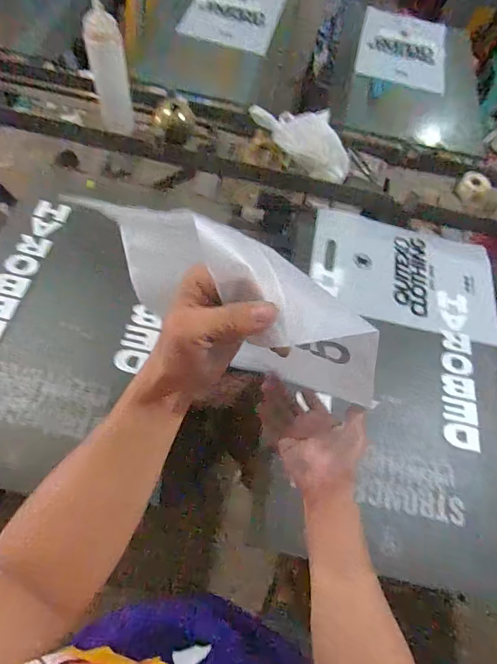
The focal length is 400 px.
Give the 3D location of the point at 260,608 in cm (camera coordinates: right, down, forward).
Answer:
(1.3, 29.2, 43.0)

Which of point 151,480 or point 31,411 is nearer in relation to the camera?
point 151,480

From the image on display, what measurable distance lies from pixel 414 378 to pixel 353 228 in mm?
327

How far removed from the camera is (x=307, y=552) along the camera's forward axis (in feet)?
1.49

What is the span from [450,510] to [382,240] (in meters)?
0.51

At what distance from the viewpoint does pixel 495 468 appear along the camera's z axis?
0.65 meters

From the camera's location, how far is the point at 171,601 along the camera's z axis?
1.362 ft

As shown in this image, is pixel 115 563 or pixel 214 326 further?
pixel 115 563

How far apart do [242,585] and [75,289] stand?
63.6cm

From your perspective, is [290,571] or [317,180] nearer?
[290,571]

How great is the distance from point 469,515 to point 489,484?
6.7 centimetres

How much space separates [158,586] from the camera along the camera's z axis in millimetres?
416

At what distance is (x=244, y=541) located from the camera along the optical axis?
0.46 meters

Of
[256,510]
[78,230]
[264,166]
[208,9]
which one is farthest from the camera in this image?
[208,9]

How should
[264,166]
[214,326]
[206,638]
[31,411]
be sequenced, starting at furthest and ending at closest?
[264,166], [31,411], [206,638], [214,326]

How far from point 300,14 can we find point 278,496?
84.23 inches

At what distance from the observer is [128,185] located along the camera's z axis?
881 mm

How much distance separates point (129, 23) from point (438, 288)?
1830mm

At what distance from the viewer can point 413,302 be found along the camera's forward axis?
30.45 inches

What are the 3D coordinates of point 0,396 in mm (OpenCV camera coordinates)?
(-380, 99, 612)

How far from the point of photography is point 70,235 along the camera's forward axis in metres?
0.80

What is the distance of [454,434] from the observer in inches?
26.40

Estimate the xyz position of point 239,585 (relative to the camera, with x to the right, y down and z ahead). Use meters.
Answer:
(-0.010, 0.275, 0.440)
